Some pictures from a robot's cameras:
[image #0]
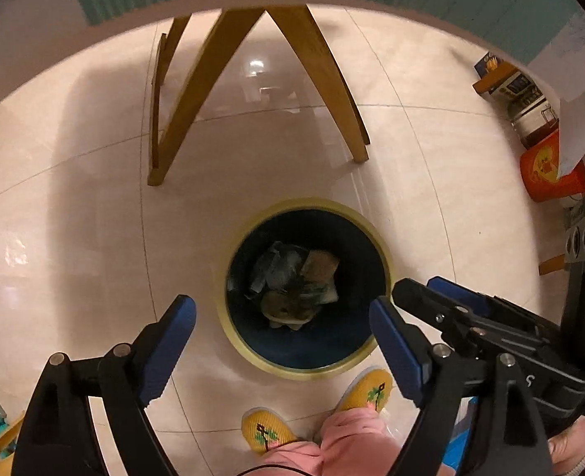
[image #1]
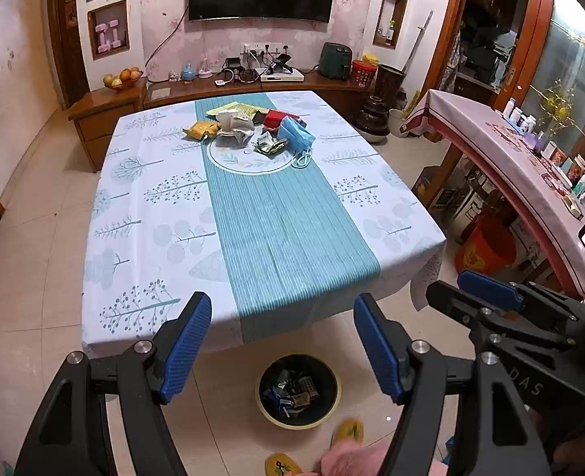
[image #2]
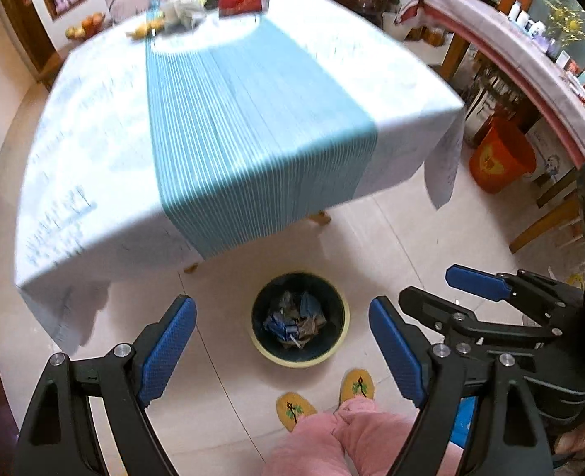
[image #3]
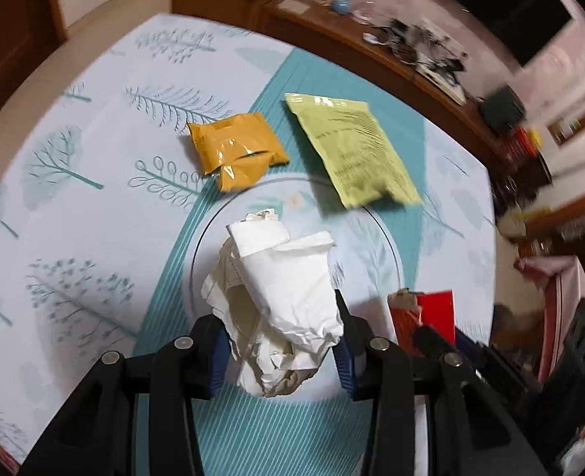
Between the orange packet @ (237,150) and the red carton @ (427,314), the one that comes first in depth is the red carton.
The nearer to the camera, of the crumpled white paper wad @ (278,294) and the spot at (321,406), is the crumpled white paper wad @ (278,294).
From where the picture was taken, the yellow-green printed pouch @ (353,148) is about 0.225 m away.
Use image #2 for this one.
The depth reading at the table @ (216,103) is 0.252 m.
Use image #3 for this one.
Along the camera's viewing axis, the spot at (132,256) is 0.170 m out.
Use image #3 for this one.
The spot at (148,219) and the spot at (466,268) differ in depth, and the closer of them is the spot at (148,219).
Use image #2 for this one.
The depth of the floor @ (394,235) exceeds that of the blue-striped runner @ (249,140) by 0.693 m.
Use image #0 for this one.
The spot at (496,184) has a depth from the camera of 0.568 m.
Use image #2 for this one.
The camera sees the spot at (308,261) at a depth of 0.881 m.
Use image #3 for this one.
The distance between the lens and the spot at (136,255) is 0.171 m.
